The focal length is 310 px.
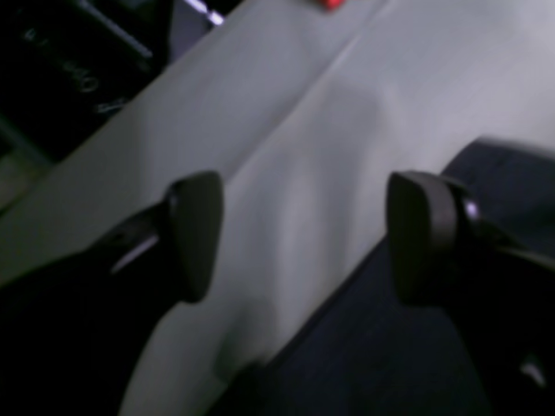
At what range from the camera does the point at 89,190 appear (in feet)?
0.750

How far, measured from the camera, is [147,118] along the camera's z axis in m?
0.243

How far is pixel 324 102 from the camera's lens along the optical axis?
0.802 feet

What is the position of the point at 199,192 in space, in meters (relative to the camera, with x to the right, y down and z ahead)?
(-0.023, -0.005, 0.097)

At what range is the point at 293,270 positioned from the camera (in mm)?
211

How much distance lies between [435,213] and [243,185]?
0.547ft

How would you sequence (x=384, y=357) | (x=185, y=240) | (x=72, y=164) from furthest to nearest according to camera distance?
(x=72, y=164) > (x=384, y=357) > (x=185, y=240)

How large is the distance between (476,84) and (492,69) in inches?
0.94

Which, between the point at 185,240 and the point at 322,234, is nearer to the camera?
the point at 185,240

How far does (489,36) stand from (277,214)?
0.247 metres

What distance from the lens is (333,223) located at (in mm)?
219

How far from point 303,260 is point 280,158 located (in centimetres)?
7.6

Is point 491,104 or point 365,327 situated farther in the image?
point 491,104

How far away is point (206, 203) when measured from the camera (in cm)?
10.2

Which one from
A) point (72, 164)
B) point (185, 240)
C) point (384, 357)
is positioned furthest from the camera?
point (72, 164)

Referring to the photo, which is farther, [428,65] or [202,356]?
[428,65]

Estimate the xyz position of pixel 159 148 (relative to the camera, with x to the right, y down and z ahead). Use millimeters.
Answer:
(-84, -43, 237)

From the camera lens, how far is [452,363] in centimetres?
19.1

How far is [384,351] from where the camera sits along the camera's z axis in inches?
7.66

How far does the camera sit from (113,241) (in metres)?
0.077

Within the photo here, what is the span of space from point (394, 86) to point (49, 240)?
27.3 cm

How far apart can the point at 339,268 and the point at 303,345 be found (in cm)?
5.4

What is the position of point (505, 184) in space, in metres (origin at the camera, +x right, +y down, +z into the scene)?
(0.173, -0.018, 0.223)
